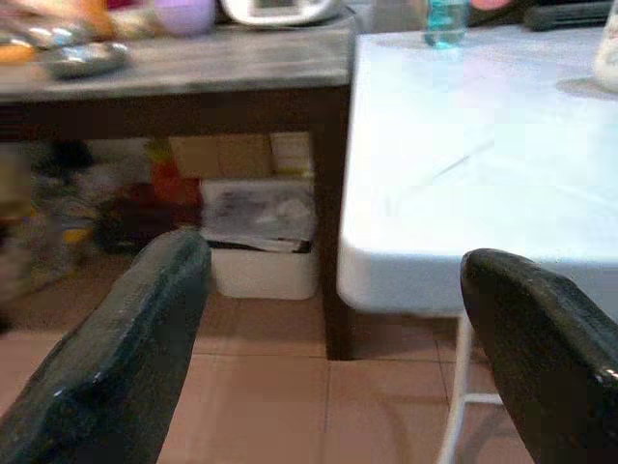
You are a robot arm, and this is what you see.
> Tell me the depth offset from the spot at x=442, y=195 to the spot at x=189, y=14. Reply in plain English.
The distance from the camera to the spot at x=189, y=14 minus the distance to the spot at x=442, y=195 comes out to 64.3 centimeters.
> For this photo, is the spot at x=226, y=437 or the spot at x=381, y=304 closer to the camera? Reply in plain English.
Between the spot at x=381, y=304 and the spot at x=226, y=437, the nearer to the camera turns out to be the spot at x=381, y=304.
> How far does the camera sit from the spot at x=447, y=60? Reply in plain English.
Along the camera's viewing axis, the spot at x=447, y=60 is 58.1 centimeters out.
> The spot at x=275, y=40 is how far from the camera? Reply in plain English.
Measured from the camera, the spot at x=275, y=40 is 81.8 centimeters away.
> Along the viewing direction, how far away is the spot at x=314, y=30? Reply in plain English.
The spot at x=314, y=30 is at a depth of 86.1 centimeters.
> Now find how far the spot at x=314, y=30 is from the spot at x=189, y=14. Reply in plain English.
The real-world distance between the spot at x=189, y=14 and the spot at x=314, y=30 is approximately 29.7 centimeters.
